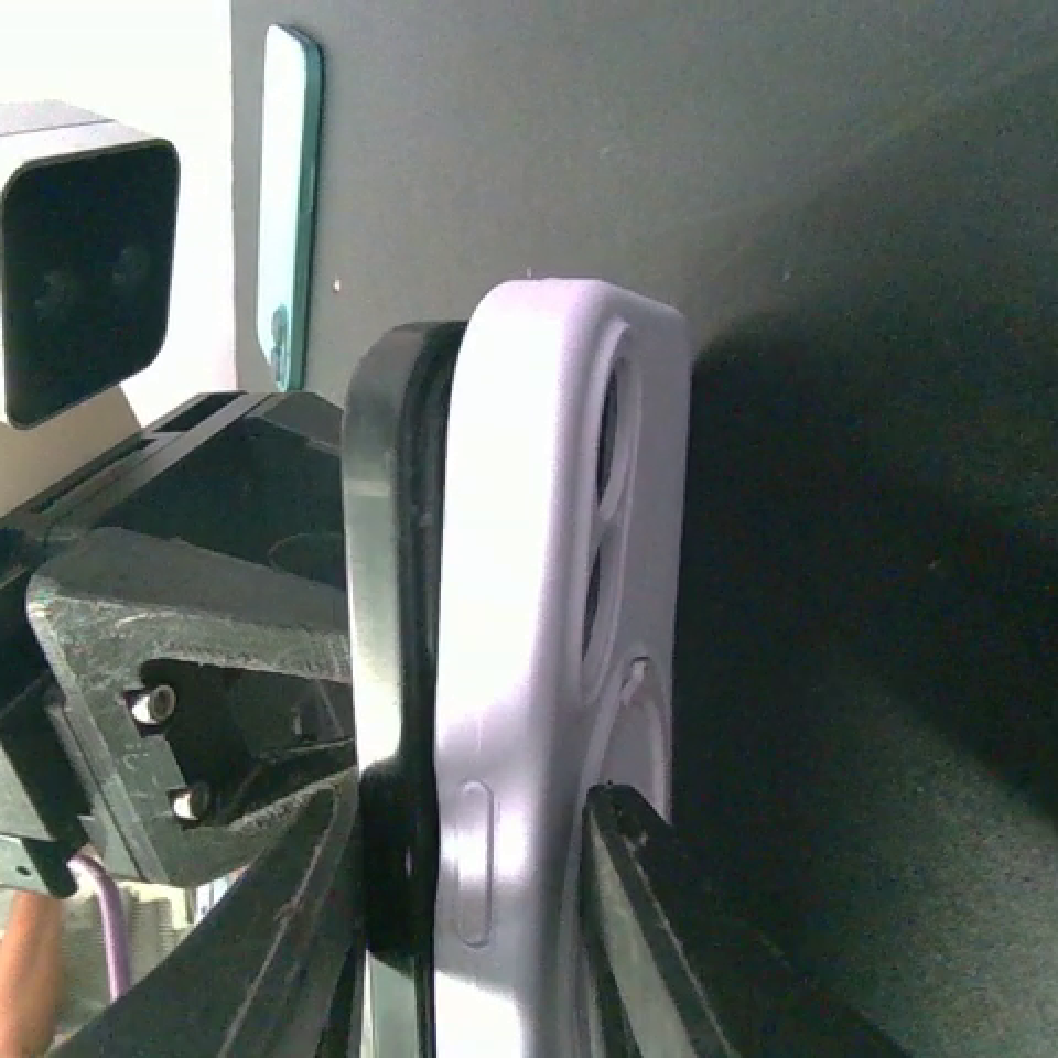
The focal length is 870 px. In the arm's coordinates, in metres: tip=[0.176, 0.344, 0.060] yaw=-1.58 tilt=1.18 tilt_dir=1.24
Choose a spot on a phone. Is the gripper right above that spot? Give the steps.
Phone: at (289, 54)
Spot straight below the gripper: (842, 751)
Offset right in the image ≈ -0.278 m
Offset up in the image ≈ 0.180 m
Image right, in the arm's axes = (cos(yaw), sin(yaw)) = (cos(-1.58), sin(-1.58)) = (-0.009, -1.000)
Image up, in the arm's axes = (-sin(yaw), cos(yaw)) = (1.000, -0.009)
Move = offset right · image right + offset up · image up = -0.278 · (-0.009, -1.000) + 0.180 · (1.000, -0.009) = (0.183, 0.276) m
Goal = tip + move = (0.176, 0.344) + (0.183, 0.276) = (0.359, 0.620) m
Length of the move = √(0.183² + 0.276²) = 0.331 m
Lined up (within 0.02 m)? 0.331 ≥ 0.02, so no
